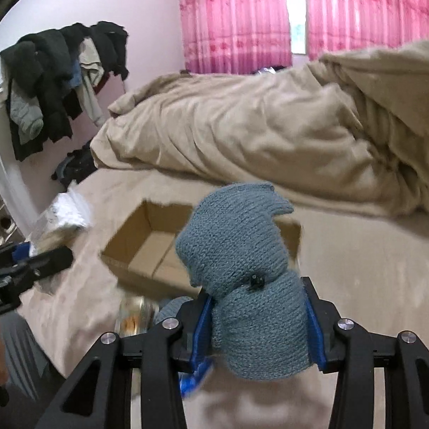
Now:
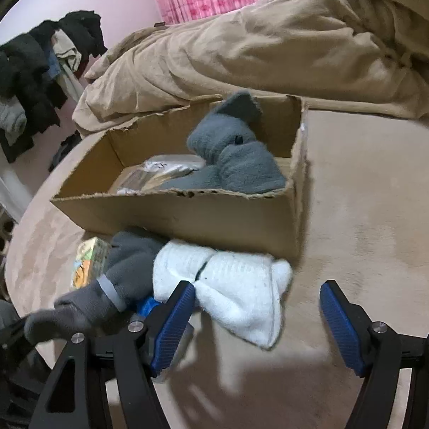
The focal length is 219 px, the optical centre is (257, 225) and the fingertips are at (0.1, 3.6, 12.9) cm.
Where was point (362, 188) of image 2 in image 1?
[333, 286]
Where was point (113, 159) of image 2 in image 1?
[145, 223]
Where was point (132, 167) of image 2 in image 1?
[160, 234]
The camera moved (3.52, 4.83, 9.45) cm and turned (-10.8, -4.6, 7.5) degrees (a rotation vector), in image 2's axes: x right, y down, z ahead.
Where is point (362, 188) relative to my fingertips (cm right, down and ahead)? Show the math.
Same point in image 1: (333, 286)
Lens distortion: too large to triangulate
Depth ≈ 17.9 cm
Right of the camera ≈ 9.5 cm
Down from the camera ≈ -3.3 cm
From the fingertips = (right, down, depth) − fingertips = (9.5, -3.3, 17.9) − (0.1, 3.6, 12.9) = (9.4, -6.9, 5.0) cm
Is that point where the fingertips would close? no
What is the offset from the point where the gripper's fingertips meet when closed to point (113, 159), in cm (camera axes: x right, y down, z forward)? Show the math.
Same point in image 1: (145, 223)
Lens distortion: too large to triangulate
Depth ≈ 24.1 cm
Right of the camera ≈ -19.6 cm
Down from the camera ≈ -9.0 cm
From the fingertips = (right, down, depth) − fingertips = (-19.6, -9.0, 24.1) − (0.1, 3.6, 12.9) = (-19.7, -12.6, 11.2) cm
Is that point where the fingertips would close? no
